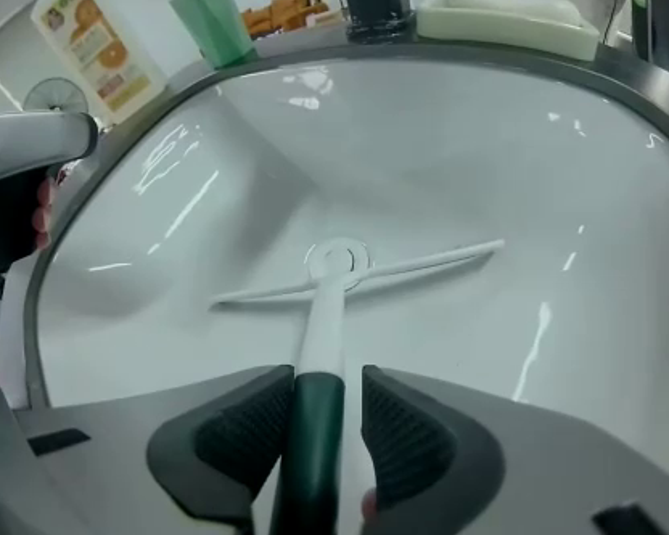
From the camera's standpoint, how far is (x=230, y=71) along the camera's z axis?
0.200 m

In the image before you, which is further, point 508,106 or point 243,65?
point 243,65

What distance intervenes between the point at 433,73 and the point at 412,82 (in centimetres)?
1.8

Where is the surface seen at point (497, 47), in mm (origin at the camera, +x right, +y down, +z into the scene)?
(103, -134, 100)

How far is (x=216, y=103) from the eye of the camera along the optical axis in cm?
23.0

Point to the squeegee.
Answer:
(354,270)

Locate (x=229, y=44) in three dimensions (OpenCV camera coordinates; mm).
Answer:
(-114, -239, 188)

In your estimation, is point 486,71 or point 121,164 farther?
point 121,164

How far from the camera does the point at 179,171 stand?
24.5cm

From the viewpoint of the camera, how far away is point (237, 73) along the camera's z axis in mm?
199

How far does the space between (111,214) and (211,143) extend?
0.465 ft

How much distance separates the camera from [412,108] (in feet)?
0.544

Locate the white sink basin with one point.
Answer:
(533,187)

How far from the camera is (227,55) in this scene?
0.199 meters

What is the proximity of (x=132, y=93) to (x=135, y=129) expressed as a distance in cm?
8.8

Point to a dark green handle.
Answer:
(309, 476)

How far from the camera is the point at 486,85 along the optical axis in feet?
0.393

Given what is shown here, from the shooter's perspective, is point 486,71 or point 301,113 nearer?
point 486,71

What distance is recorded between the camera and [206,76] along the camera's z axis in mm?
212

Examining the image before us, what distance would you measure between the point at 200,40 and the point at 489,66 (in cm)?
28.1
